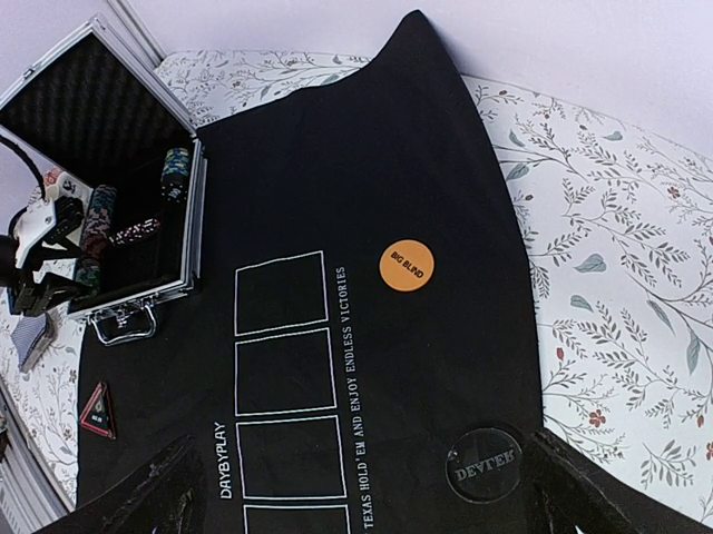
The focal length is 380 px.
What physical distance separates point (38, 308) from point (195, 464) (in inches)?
14.90

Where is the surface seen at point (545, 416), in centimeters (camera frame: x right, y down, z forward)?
(14.6, 11.8, 25.6)

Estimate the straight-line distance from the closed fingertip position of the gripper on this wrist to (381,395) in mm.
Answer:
208

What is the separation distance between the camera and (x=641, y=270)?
0.915 ft

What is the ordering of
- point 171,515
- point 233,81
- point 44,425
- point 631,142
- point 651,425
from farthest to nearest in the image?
point 233,81
point 44,425
point 631,142
point 651,425
point 171,515

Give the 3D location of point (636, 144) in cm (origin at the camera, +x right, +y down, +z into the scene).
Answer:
(30.8, -13.4, 32.8)

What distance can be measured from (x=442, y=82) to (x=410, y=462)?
13.97 inches

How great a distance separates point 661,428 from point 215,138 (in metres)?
0.60

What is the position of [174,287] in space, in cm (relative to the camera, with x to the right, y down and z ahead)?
(-18.7, 2.3, 35.5)

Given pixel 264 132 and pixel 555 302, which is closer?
pixel 555 302

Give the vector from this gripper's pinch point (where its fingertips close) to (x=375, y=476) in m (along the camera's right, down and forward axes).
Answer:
(0.012, 0.114, 0.174)

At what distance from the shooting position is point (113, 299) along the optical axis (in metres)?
0.36

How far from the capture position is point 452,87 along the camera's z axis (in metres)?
0.35

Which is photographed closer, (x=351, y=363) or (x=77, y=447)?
(x=351, y=363)

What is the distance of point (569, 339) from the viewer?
0.28 metres

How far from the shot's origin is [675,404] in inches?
8.88

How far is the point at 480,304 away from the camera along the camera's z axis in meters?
0.30

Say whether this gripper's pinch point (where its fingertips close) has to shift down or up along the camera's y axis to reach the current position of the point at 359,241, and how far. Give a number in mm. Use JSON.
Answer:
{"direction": "up", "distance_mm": 74}

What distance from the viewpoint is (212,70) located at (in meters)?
0.57

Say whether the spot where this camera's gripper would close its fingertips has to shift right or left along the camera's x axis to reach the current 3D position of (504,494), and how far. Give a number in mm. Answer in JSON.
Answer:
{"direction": "right", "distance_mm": 108}

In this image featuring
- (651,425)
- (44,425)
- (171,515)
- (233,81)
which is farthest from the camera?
(233,81)

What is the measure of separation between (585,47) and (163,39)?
770 millimetres

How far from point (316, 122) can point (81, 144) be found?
0.32 metres

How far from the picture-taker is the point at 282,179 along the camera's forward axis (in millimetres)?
412

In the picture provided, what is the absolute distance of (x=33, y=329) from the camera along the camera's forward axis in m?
0.40

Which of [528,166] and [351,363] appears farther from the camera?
[528,166]

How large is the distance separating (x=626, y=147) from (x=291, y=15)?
469mm
